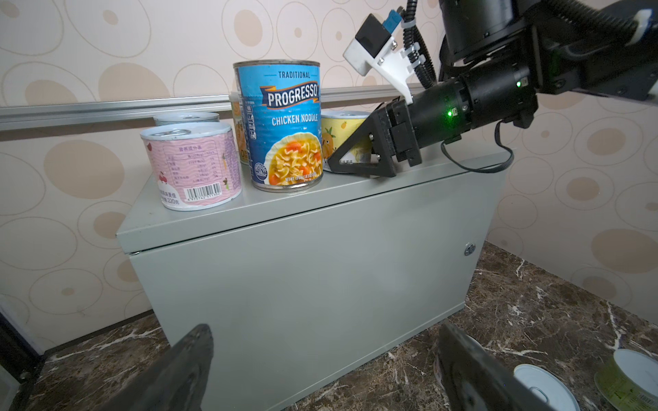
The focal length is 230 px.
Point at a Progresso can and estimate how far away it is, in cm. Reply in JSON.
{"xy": [277, 84], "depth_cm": 19.8}
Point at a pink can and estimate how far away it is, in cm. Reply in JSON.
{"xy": [190, 150], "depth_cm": 19.0}
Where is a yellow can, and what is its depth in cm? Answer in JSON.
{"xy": [341, 123], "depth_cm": 26.6}
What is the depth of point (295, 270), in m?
0.275
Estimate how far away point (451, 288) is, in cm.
47.4
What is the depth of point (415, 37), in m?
0.243
